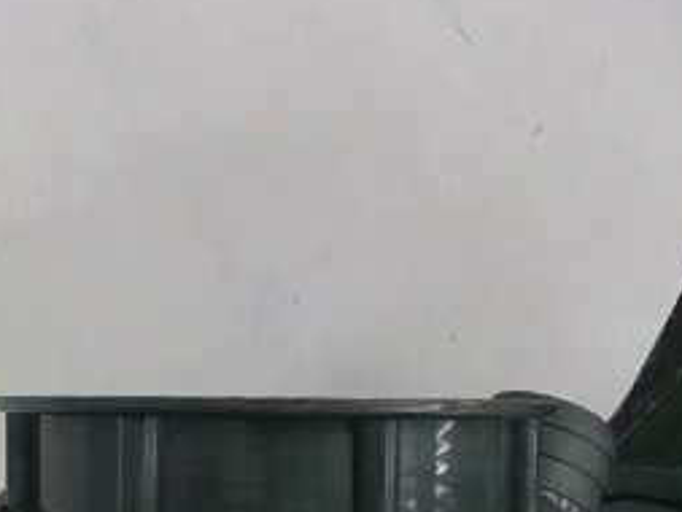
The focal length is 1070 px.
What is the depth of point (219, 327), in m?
0.409
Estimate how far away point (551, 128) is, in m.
0.560
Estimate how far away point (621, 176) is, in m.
0.568
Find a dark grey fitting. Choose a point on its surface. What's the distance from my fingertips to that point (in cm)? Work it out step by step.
Where the fingertips would meet: pixel (272, 511), depth ~ 14.9 cm
Dark grey fitting: pixel (262, 497), depth ~ 10.7 cm
Ahead = object depth - fingertip depth = 10.7 - 14.9 = -4.2 cm
Right of the fingertips ~ -0.1 cm
Down from the fingertips ~ -0.6 cm
Straight-line distance = sqrt(ahead**2 + right**2 + down**2) = sqrt((-4.2)**2 + (-0.1)**2 + (-0.6)**2) = 4.2 cm
